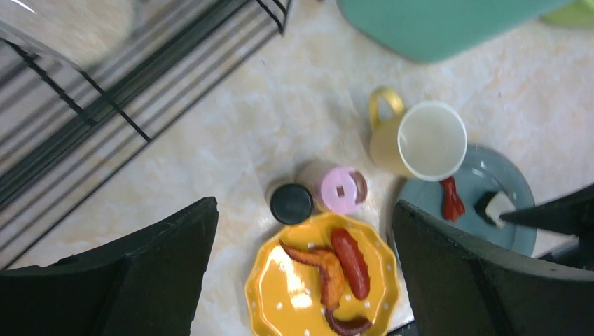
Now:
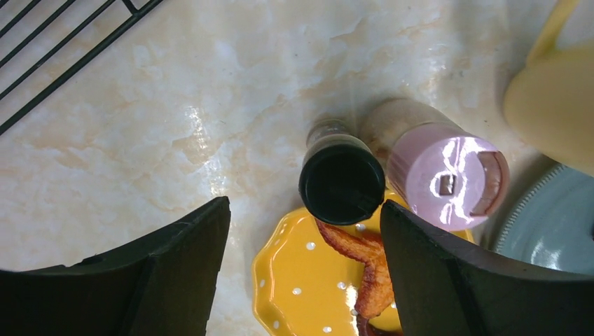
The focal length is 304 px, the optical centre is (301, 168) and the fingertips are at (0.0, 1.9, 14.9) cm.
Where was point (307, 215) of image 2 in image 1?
[274, 244]
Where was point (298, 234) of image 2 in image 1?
[271, 260]
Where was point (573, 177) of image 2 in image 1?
[419, 183]
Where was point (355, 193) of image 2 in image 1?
[299, 205]
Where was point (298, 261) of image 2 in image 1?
[276, 281]
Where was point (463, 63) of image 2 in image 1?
[342, 136]
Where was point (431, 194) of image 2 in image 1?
[334, 197]
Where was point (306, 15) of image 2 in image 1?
[250, 125]
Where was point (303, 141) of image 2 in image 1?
[263, 198]
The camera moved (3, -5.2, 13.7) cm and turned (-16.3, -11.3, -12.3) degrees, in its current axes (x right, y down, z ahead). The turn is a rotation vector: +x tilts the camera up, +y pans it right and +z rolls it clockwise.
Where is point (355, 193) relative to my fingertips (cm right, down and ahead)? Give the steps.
Same point in image 1: (299, 205)
Lens distortion: small
With the camera's turn undone = (299, 205) rotated by (16.3, 11.3, 12.3) degrees = (361, 123)
Disparity in y = 123 − 193 = -70 px
Pixels from centre = 123 − 168 = -45 px
Depth = (focal length × move down − pixels from centre × move ahead) / disparity = (304 × (-5.2) − (-45) × 13.7) / (-70) = (-1580.8 − (-616.5)) / (-70) = -964.3 / (-70) = 13.8 cm
Right of the camera = (x − centre x) × depth / focal length = (355 − 301) × 13.8 / 304 = 2.5 cm
Down from the camera = (y − centre y) × depth / focal length = (193 − 168) × 13.8 / 304 = 1.1 cm
From the fingertips = (right, down, depth) − fingertips = (2.5, 1.1, 13.8) − (0.0, 1.9, 14.9) = (2.5, -0.8, -1.1) cm
Between the fingers? maybe
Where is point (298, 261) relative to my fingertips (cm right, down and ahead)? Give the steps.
Same point in image 1: (276, 281)
Lens distortion: small
With the camera's turn undone = (276, 281) rotated by (16.3, 11.3, 12.3) degrees = (323, 189)
Disparity in y = 189 − 261 = -72 px
Pixels from centre = 189 − 168 = 21 px
Depth = (focal length × move down − pixels from centre × move ahead) / disparity = (304 × (-5.2) − 21 × 13.7) / (-72) = (-1580.8 − 287.7) / (-72) = -1868.5 / (-72) = 26.0 cm
Right of the camera = (x − centre x) × depth / focal length = (298 − 301) × 26.0 / 304 = -0.3 cm
Down from the camera = (y − centre y) × depth / focal length = (261 − 168) × 26.0 / 304 = 8.0 cm
From the fingertips = (right, down, depth) − fingertips = (-0.3, 8.0, 26.0) − (0.0, 1.9, 14.9) = (-0.3, 6.1, 11.1) cm
Between the fingers? no
